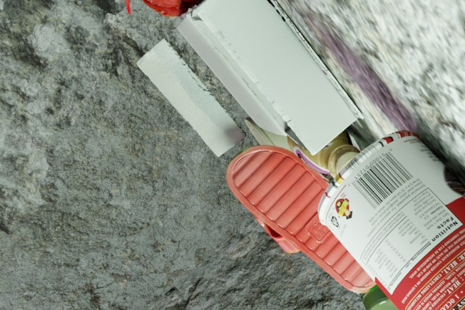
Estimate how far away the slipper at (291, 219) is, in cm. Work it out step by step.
Edge pixels: (247, 149), (370, 289)
Actual size across the view: about 24.4 cm
Size in the image = sqrt((370 - 247)^2 + (289 - 149)^2) = 186 px
Focal length: about 650 px
Distance = focal length * actual size / size in the image = 650 * 24.4 / 186 = 85.3 cm
